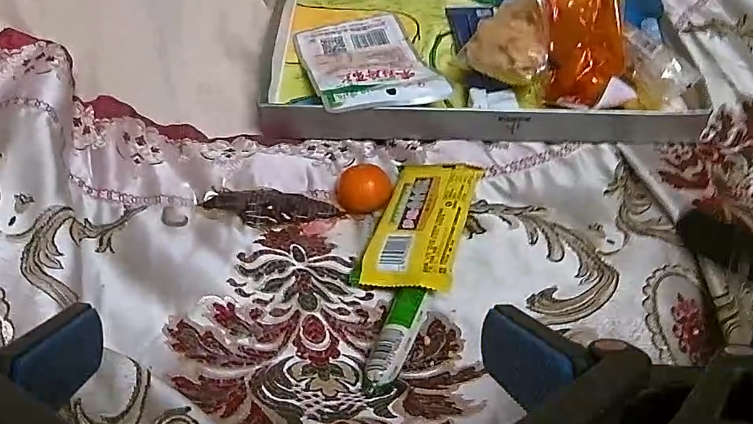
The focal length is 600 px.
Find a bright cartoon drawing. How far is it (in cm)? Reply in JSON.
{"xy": [399, 13], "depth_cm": 53.8}
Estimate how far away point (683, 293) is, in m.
0.271
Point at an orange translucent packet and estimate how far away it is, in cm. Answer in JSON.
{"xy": [583, 42], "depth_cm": 41.4}
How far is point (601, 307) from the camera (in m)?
0.277
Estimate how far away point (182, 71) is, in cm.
49.5
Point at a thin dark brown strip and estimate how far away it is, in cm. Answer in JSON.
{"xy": [273, 204], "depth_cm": 37.2}
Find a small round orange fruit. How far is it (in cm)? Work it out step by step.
Pixel: (363, 188)
Opposite edges: (335, 189), (394, 189)
Apparent size = 394 - 335 = 59 px
Physical size ≈ 3.7 cm
Depth = focal length · physical size / apparent size = 600 · 3.7 / 59 = 37.6 cm
